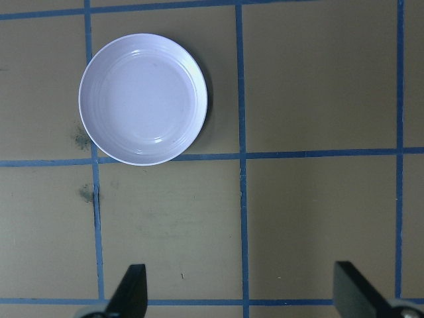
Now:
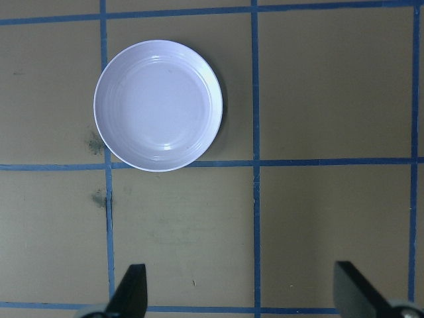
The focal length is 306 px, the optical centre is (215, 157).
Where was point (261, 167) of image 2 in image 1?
[247, 160]
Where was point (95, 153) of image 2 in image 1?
[81, 148]
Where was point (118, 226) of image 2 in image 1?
[106, 220]
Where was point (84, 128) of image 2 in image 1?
[70, 124]
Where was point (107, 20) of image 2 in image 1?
[91, 15]
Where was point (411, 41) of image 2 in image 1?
[396, 31]
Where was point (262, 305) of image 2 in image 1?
[250, 297]
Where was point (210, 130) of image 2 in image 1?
[195, 124]
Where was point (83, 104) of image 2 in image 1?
[68, 99]
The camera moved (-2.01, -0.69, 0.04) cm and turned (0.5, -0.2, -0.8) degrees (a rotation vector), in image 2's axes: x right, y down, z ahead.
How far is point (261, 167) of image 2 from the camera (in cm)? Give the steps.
Same point in image 1: (247, 160)
Lens distortion: small
Without the rotation = (247, 160) rotated by (-0.5, 0.2, 0.8) degrees = (248, 163)
Parallax in x = 248 - 261 = -13 px
Pixels from centre = 248 - 215 = 33 px
Depth = (focal length * move right - pixels from centre * move ahead) / parallax = (306 * (-2.01) - 33 * 0.04) / (-13) = (-615.06 - 1.32) / (-13) = -616.38 / (-13) = 47.4 cm
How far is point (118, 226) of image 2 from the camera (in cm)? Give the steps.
Same point in image 1: (106, 220)
Lens distortion: small
Without the rotation = (106, 220) rotated by (-0.5, 0.2, 0.8) degrees = (106, 221)
Parallax in x = 106 - 118 = -12 px
Pixels from centre = 106 - 215 = -109 px
Depth = (focal length * move right - pixels from centre * move ahead) / parallax = (306 * (-2.01) - (-109) * 0.04) / (-12) = (-615.06 - (-4.36)) / (-12) = -610.7 / (-12) = 50.9 cm
